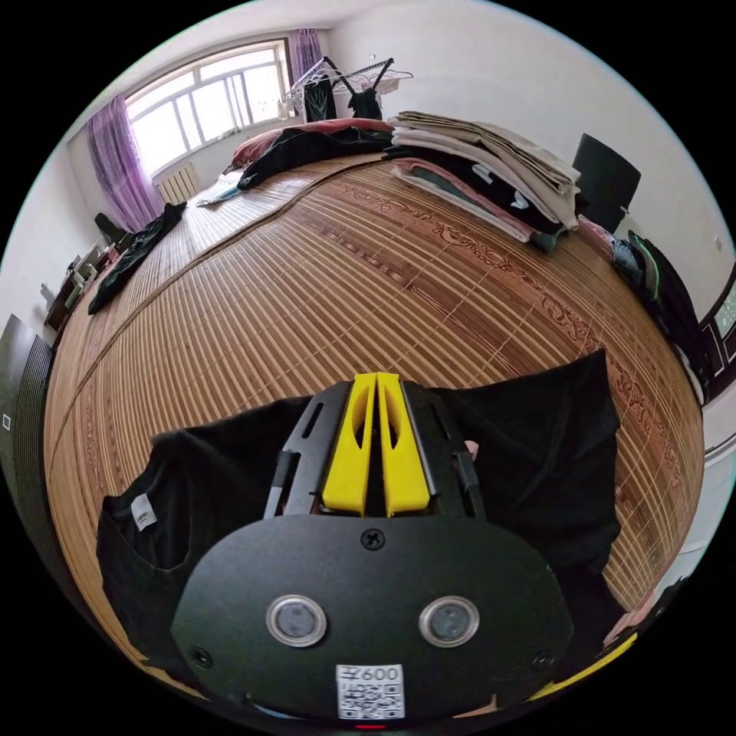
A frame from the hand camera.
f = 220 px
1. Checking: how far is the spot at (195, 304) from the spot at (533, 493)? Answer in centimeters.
55.5 cm
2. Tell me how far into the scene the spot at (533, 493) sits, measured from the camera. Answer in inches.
6.7 in
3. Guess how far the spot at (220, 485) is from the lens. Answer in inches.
6.7 in
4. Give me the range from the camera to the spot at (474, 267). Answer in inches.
10.6 in
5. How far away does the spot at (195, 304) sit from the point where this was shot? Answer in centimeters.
29.2 cm
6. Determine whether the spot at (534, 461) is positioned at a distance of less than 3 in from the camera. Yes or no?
no
